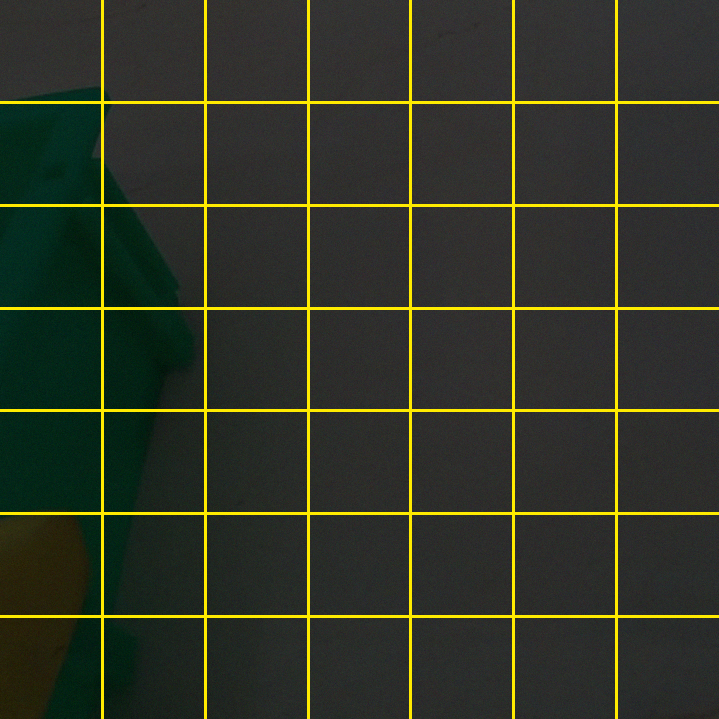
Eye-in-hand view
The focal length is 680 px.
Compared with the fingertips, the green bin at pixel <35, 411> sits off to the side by 3 in left.
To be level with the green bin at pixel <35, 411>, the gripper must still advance 2 in.
